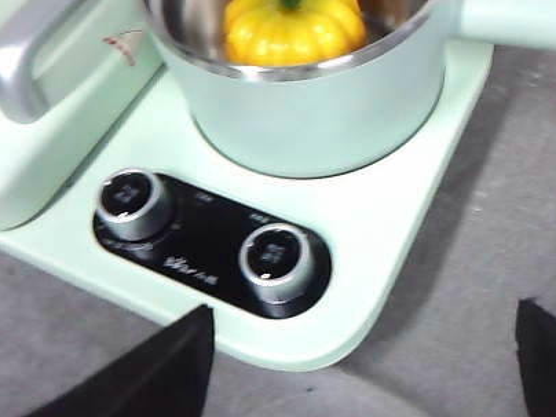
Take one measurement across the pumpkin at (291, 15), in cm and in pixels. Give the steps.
Physical size ≈ 7.7 cm
Opposite edges: (222, 26), (359, 6)
Apparent size = sqrt((359 - 222)^2 + (26 - 6)^2) = 138 px
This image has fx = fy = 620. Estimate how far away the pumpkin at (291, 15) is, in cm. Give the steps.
Depth = focal length * physical size / apparent size = 620 * 7.7 / 138 = 34.6 cm
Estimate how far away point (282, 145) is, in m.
0.312
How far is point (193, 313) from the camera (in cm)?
11.6
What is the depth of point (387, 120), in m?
0.317
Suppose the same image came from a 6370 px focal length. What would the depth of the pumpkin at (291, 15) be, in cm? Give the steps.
Depth = focal length * physical size / apparent size = 6370 * 7.7 / 138 = 355.4 cm
